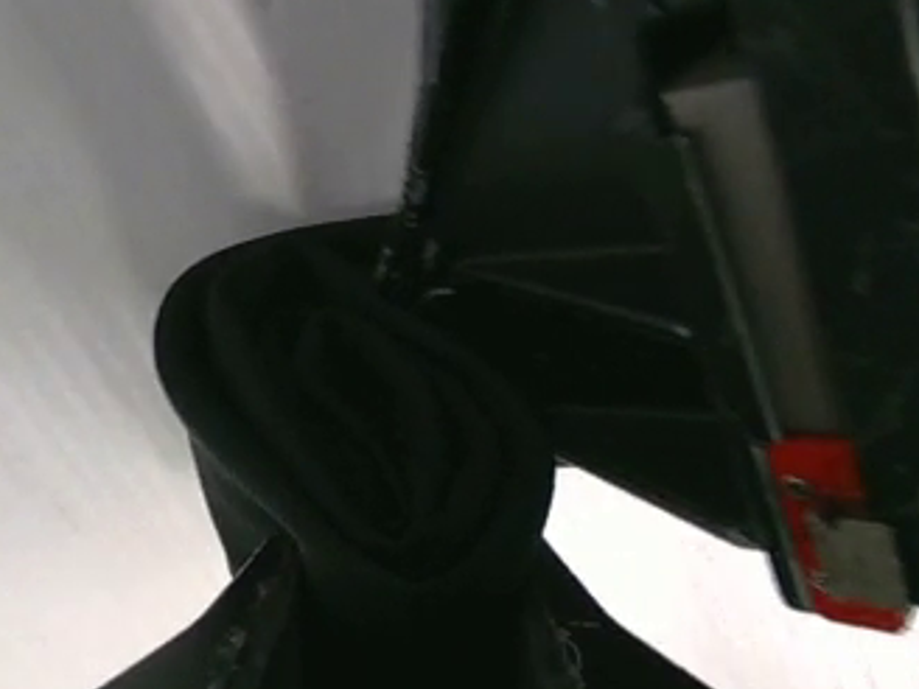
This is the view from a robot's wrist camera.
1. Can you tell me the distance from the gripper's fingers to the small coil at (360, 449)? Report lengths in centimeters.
2.1cm
